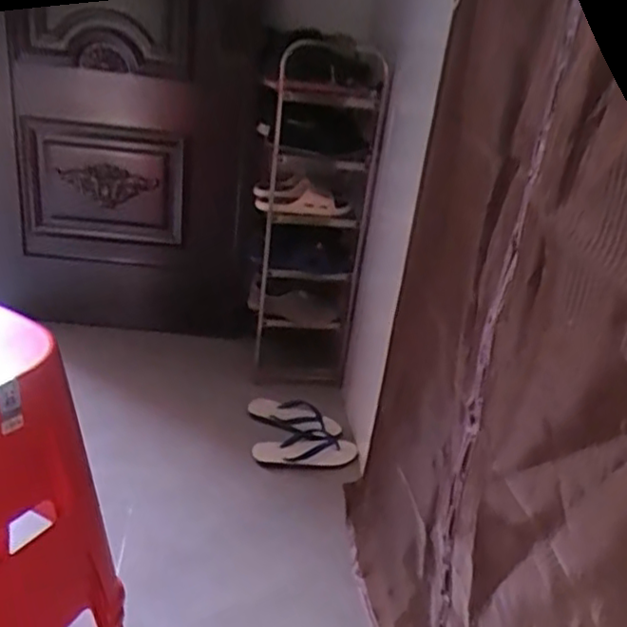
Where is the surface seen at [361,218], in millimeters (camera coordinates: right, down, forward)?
(126, -249, 1775)

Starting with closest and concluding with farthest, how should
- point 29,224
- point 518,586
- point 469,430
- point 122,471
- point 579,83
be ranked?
point 579,83, point 518,586, point 469,430, point 122,471, point 29,224

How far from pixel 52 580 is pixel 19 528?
0.392ft

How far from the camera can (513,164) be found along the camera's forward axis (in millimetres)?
805

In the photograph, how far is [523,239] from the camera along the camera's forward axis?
728mm

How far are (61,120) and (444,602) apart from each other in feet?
5.650

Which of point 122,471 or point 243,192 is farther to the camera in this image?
point 243,192

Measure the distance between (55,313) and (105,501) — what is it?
110.9cm

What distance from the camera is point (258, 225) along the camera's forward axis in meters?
2.061

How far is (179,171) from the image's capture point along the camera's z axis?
6.139ft

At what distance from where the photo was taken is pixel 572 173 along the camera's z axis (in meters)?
0.611

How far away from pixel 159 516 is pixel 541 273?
106.7 centimetres

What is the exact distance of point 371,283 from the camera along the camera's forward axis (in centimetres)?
185.3

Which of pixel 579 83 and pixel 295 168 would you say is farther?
pixel 295 168

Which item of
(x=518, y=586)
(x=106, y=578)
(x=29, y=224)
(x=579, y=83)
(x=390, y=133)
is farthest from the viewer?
(x=29, y=224)

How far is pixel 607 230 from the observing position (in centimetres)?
56.5

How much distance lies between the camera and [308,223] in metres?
1.819

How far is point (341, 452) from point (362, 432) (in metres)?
0.071

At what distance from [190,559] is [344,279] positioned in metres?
0.853

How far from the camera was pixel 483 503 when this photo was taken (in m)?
0.809

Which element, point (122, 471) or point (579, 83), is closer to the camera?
point (579, 83)

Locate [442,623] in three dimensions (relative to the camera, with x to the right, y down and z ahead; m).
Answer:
(0.197, 0.474, 1.029)

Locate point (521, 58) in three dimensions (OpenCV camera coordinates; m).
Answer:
(0.246, -0.302, 0.797)
